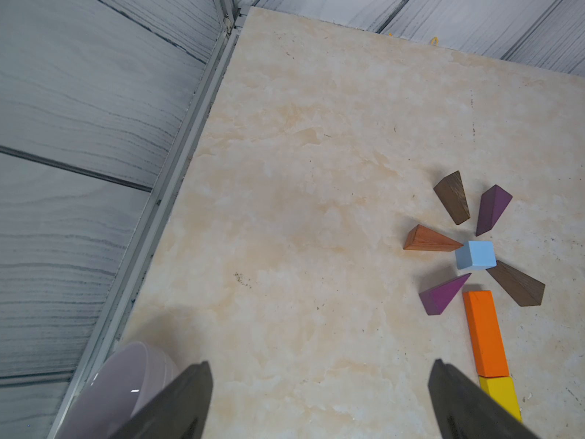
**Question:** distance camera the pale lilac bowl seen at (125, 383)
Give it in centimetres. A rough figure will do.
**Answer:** 26 cm.

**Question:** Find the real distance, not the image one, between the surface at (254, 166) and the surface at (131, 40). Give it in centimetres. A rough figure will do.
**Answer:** 20 cm.

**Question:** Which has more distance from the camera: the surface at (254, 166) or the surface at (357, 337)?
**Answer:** The surface at (254, 166).

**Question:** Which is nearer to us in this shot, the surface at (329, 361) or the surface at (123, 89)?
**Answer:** The surface at (329, 361).

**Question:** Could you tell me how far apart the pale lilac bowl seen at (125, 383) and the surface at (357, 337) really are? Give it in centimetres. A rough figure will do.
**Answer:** 25 cm.

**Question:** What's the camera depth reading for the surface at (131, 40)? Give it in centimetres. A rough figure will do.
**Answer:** 33 cm.

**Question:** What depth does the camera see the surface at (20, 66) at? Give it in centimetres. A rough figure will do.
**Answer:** 24 cm.

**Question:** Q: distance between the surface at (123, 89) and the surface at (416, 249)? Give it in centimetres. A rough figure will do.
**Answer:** 41 cm.

